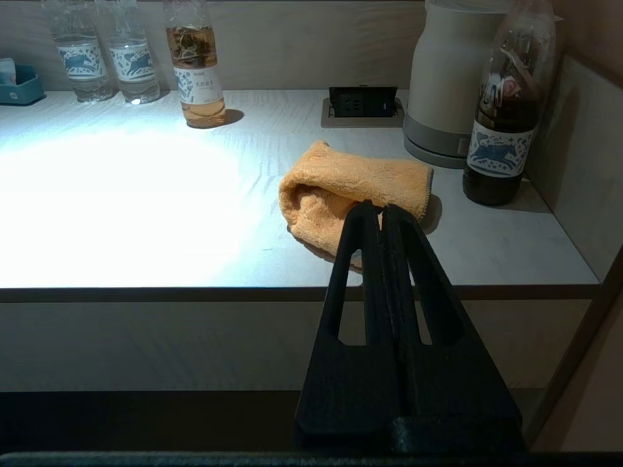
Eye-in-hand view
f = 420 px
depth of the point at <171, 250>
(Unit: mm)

I'd say 433 mm.

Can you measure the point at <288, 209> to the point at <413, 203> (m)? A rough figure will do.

0.13 m or so.

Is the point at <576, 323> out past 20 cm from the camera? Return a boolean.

True

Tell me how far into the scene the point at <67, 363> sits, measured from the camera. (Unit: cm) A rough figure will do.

Around 46 cm.

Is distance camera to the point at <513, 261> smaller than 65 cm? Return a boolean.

True

